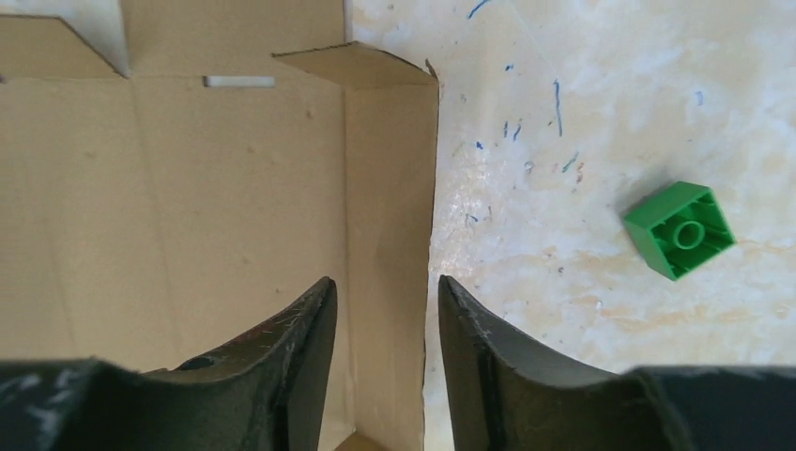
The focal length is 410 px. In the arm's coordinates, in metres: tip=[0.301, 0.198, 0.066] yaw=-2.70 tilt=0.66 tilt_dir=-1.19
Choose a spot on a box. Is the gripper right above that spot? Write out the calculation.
Box: at (197, 194)
Spot straight below the gripper: (385, 259)
Error right in the image ≈ -0.086 m
Error up in the image ≈ 0.027 m
Image right, in the arm's axes = (cos(yaw), sin(yaw)) = (cos(-2.70), sin(-2.70)) = (-0.904, -0.427)
Image up, in the arm's axes = (-sin(yaw), cos(yaw)) = (0.427, -0.904)
Move = error right * image right + error up * image up = -0.086 * (-0.904, -0.427) + 0.027 * (0.427, -0.904) = (0.089, 0.012) m
Goal = tip + move = (0.301, 0.198) + (0.089, 0.012) = (0.390, 0.210) m
Distance to move = sqrt(0.089^2 + 0.012^2) = 0.090 m
Lined up (within 0.02 m)? 0.090 >= 0.02, so no
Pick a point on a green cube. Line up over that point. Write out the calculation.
Green cube: at (678, 229)
Spot straight below the gripper: (385, 259)
Error right in the image ≈ 0.129 m
Error up in the image ≈ 0.014 m
Image right, in the arm's axes = (cos(yaw), sin(yaw)) = (cos(-2.70), sin(-2.70)) = (-0.904, -0.427)
Image up, in the arm's axes = (-sin(yaw), cos(yaw)) = (0.427, -0.904)
Move = error right * image right + error up * image up = 0.129 * (-0.904, -0.427) + 0.014 * (0.427, -0.904) = (-0.111, -0.068) m
Goal = tip + move = (0.301, 0.198) + (-0.111, -0.068) = (0.190, 0.130) m
Distance to move = sqrt((-0.111)^2 + (-0.068)^2) = 0.130 m
Lined up already (within 0.02 m)? 0.130 >= 0.02, so no
